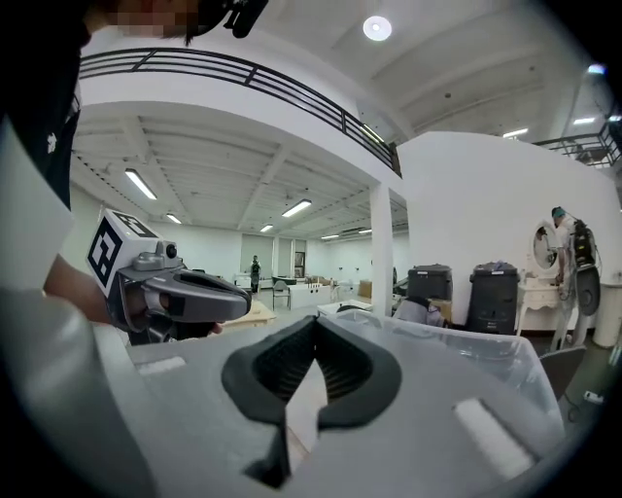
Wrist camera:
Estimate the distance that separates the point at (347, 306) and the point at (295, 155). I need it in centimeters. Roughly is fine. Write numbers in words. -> Two hundred one centimetres
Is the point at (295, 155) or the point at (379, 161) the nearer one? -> The point at (295, 155)
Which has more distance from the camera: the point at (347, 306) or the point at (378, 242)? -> The point at (378, 242)
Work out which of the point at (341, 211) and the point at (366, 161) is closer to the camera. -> The point at (366, 161)
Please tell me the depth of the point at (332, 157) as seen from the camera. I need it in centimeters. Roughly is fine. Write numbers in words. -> One hundred fifty-seven centimetres
